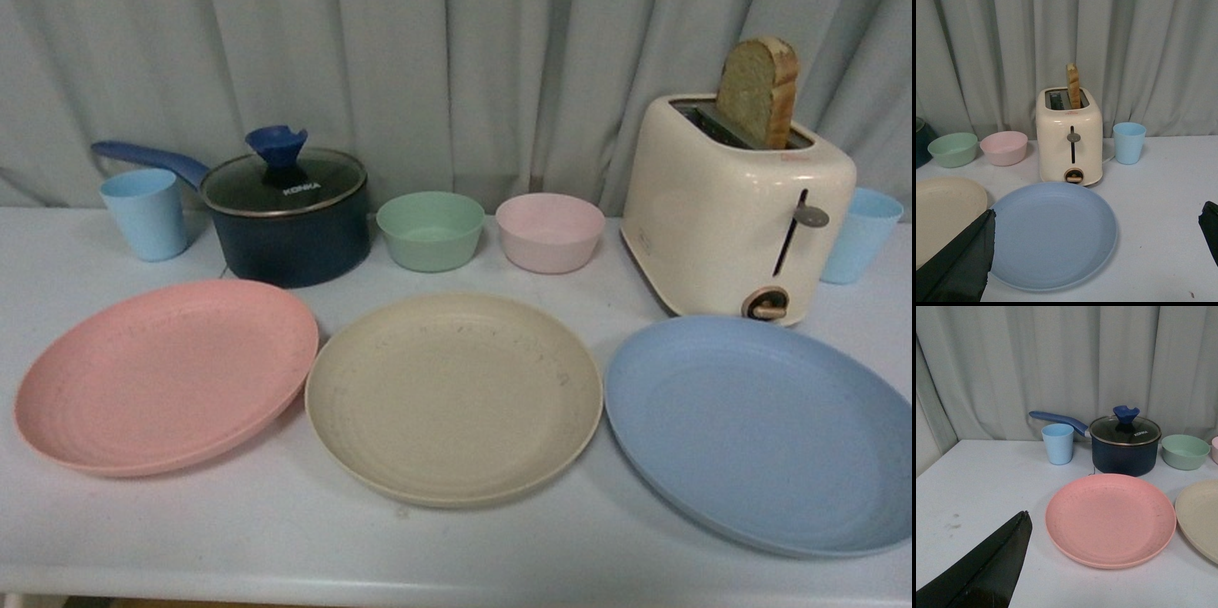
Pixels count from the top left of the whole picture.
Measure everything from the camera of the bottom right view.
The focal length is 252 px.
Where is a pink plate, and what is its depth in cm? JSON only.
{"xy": [1110, 518], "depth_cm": 46.0}
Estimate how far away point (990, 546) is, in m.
0.077
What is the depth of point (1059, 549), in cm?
40.4
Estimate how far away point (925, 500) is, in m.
0.504
